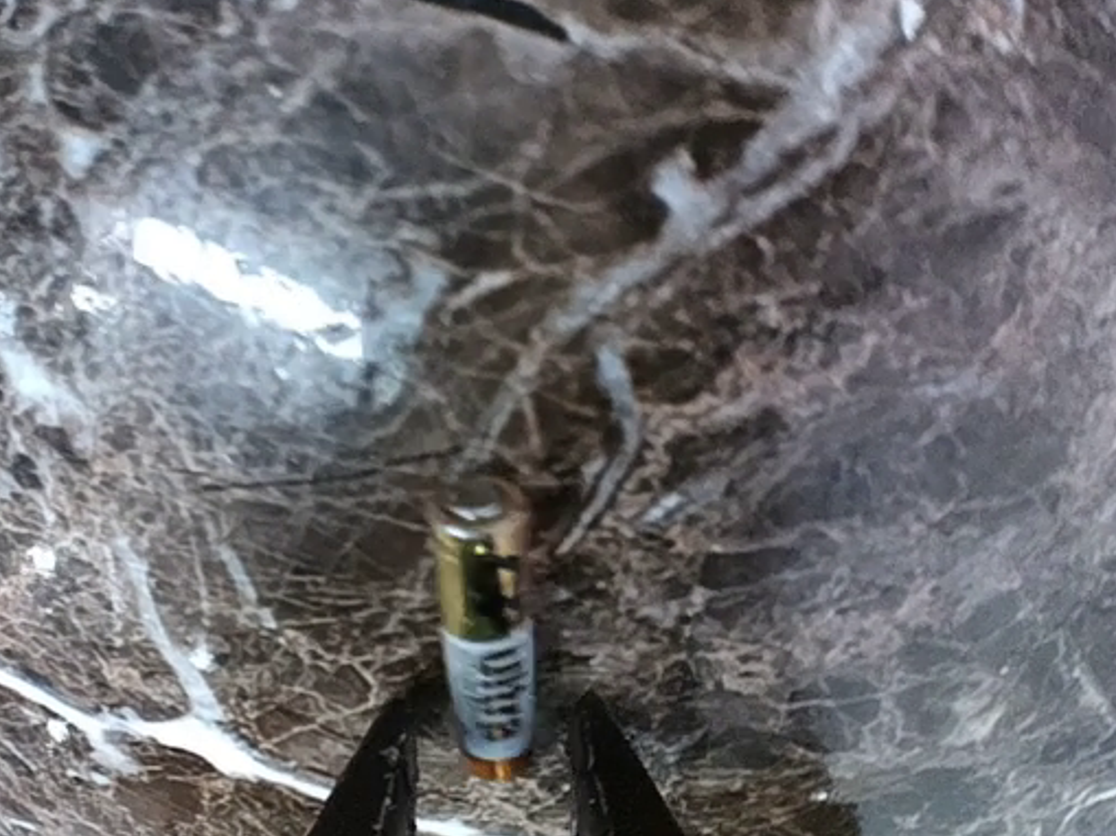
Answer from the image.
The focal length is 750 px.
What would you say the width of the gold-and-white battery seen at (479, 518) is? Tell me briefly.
I'd say 10 millimetres.
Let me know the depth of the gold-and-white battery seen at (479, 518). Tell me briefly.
80 millimetres.
